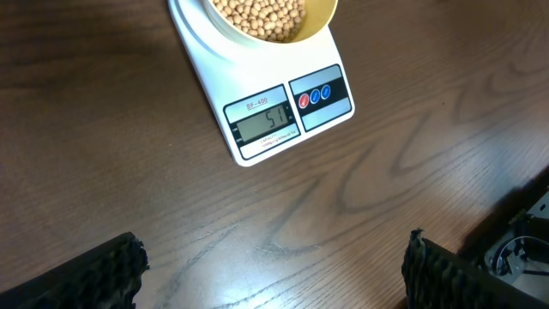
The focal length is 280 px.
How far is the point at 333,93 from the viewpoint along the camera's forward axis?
0.997 feet

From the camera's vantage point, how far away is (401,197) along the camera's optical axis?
0.358 metres

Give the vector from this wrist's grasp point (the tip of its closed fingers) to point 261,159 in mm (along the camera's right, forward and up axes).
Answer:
(-15, 178, 29)

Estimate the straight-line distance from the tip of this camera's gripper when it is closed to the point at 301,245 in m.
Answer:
0.217

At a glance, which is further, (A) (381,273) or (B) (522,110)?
(B) (522,110)

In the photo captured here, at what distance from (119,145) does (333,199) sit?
8.80 inches

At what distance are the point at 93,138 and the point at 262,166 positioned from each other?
0.501 feet

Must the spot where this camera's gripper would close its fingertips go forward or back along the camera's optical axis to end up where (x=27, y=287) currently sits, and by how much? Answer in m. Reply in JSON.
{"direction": "back", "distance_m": 0.036}

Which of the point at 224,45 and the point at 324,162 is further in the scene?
the point at 324,162

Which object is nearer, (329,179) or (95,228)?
(95,228)

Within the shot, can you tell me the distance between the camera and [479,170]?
0.420 meters

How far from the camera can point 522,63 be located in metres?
0.477

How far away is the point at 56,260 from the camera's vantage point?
219mm

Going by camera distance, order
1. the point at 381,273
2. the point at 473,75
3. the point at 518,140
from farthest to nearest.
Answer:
1. the point at 518,140
2. the point at 473,75
3. the point at 381,273

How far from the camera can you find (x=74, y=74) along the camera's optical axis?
0.230 meters

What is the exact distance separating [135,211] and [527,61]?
648mm

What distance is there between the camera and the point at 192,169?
262 mm

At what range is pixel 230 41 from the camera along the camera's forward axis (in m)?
0.244

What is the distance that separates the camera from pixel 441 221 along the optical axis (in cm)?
38.4

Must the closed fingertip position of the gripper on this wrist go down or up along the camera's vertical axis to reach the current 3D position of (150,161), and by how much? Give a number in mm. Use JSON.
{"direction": "up", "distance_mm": 27}

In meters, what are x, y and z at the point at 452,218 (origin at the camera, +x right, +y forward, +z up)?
(0.248, 0.392, -0.090)

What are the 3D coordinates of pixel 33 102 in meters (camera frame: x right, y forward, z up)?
(-0.194, 0.219, 0.041)

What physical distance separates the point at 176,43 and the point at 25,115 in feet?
0.442

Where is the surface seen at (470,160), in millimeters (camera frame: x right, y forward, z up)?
(288, 412, -9)

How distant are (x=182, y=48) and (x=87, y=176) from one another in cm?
14.1

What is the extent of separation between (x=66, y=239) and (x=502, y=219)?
21.97 inches

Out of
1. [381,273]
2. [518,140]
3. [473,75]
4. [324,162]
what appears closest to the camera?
[324,162]
